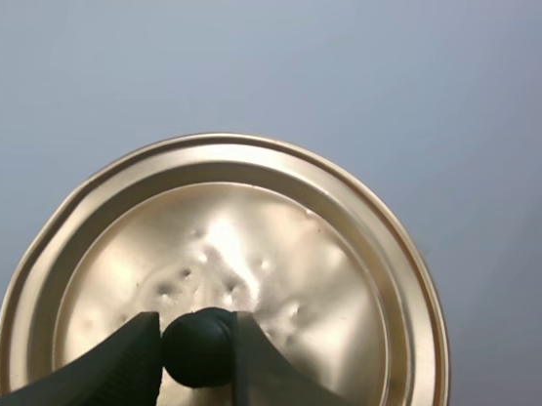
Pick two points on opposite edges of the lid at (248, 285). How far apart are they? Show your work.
Real size ≈ 15.6 cm
Opposite edges: (28, 249), (442, 318)
Size in pixels = √((442 - 28)² + (318 - 249)²) = 420 px
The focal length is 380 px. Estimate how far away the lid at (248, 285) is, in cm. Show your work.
Depth = focal length × real size / size in pixels = 380 × 15.6 / 420 = 14.1 cm
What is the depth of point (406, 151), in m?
0.36
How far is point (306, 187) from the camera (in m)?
0.15
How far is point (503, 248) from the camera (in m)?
0.42
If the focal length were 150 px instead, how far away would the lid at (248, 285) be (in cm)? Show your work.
Depth = focal length × real size / size in pixels = 150 × 15.6 / 420 = 5.6 cm
